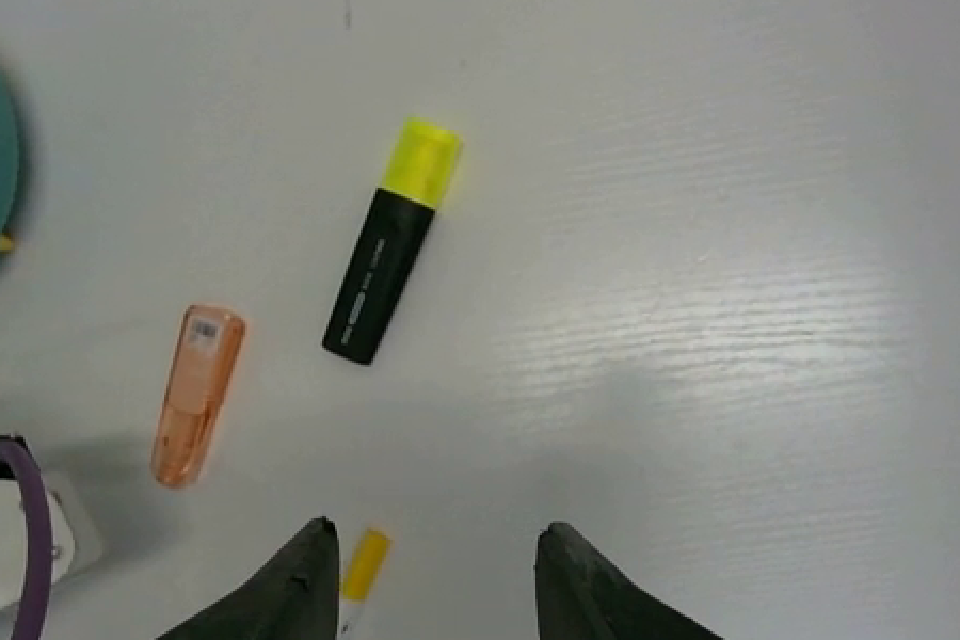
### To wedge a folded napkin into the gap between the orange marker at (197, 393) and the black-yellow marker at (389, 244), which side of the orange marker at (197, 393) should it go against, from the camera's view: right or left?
right

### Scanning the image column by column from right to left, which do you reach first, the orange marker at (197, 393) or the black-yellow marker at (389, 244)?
the black-yellow marker

